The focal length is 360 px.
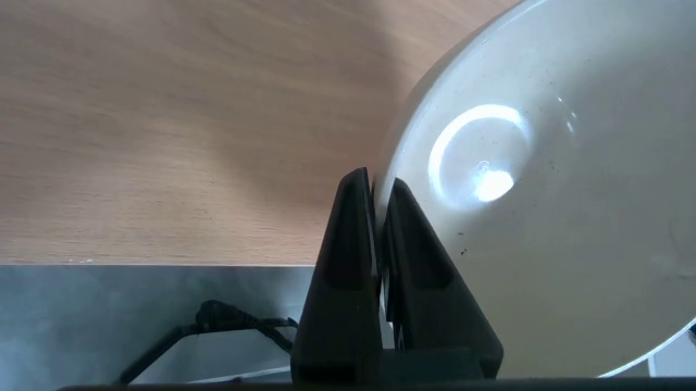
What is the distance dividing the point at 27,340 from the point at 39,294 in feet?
0.299

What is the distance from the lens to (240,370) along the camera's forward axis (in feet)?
2.213

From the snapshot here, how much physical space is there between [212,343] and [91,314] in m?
0.307

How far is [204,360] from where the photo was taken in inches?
25.64

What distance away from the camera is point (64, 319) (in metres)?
0.729

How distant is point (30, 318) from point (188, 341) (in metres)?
0.341

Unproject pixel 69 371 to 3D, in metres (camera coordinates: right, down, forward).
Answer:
(-0.585, 0.365, 0.736)

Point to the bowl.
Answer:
(544, 186)

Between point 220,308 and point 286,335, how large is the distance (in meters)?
0.147

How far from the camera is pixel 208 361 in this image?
2.144 feet

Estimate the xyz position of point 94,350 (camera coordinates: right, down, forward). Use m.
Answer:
(-0.547, 0.328, 0.757)

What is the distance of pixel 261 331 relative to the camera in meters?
0.714

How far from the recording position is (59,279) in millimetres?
723

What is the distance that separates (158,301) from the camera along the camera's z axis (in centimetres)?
82.2

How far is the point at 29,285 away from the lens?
27.51 inches
